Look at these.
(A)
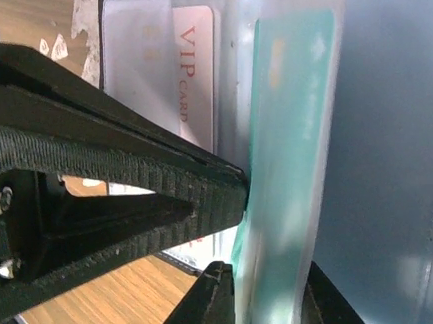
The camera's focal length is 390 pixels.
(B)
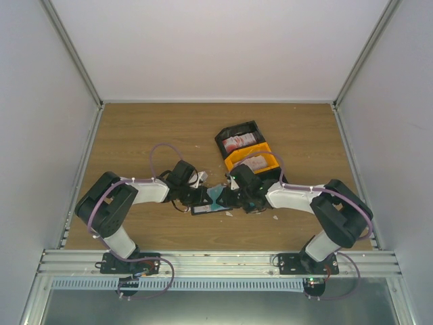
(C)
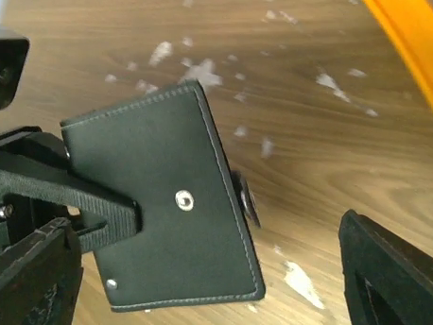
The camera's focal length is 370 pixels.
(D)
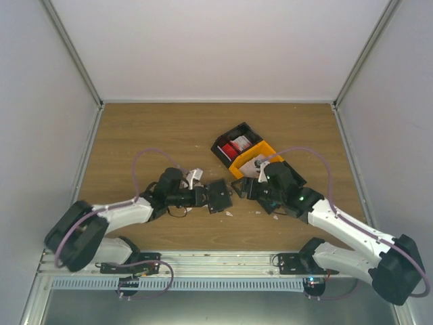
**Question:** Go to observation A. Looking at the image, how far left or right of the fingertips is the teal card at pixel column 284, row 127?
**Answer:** Taken left-right from the claw, the teal card at pixel column 284, row 127 is located 0.5 centimetres to the right.

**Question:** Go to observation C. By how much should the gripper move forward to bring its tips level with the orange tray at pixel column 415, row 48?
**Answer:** The gripper's remaining advance to be level with the orange tray at pixel column 415, row 48 is 9.7 centimetres.

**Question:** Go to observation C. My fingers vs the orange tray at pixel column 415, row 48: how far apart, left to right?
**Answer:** The lateral offset of the orange tray at pixel column 415, row 48 from the gripper fingertips is 9.7 centimetres to the right.

